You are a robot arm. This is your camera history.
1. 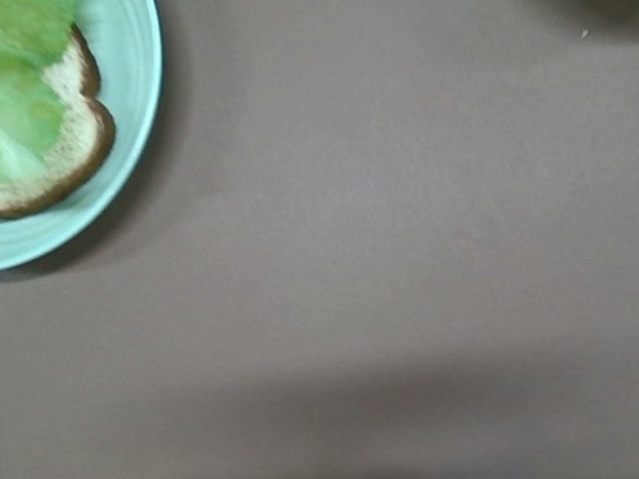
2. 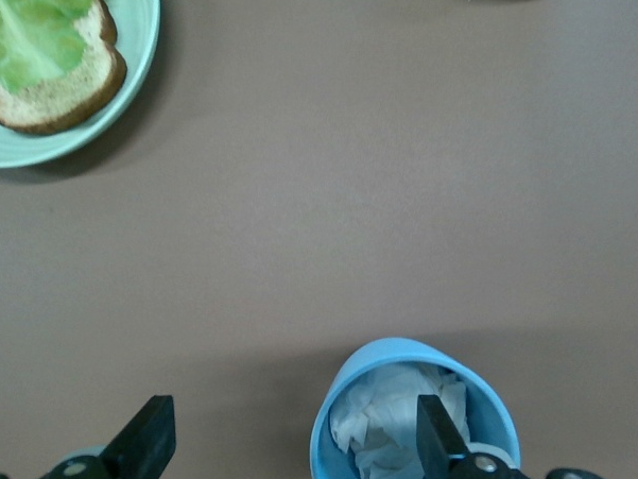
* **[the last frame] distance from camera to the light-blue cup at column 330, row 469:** 18.4 cm
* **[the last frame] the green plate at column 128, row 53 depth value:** 27.9 cm
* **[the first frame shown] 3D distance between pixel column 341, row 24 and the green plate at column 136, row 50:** 10.1 cm
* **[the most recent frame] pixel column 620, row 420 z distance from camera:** 24.1 cm
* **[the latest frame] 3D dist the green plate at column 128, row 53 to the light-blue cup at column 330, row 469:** 28.2 cm
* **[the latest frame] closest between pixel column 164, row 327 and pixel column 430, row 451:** pixel column 430, row 451
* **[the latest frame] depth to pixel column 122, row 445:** 11.6 cm
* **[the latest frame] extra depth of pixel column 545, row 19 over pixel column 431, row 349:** 6.1 cm
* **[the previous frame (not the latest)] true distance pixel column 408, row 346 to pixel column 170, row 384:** 12.1 cm
